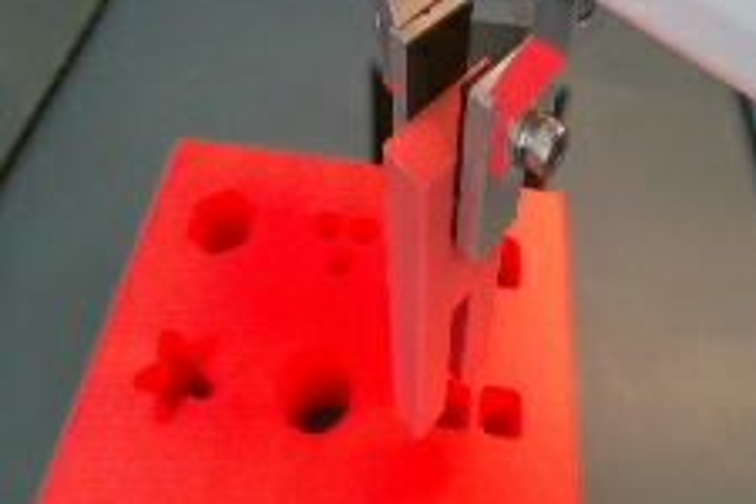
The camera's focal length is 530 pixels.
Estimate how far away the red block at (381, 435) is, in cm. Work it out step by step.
True span ≈ 22.6 cm
Opposite edges: (65, 435), (572, 435)
Apparent span = 572 - 65 = 507 px
Depth = focal length * true span / apparent span = 530 * 22.6 / 507 = 23.6 cm
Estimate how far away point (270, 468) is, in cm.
22.8
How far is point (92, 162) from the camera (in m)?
0.361
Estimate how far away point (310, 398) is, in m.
0.276
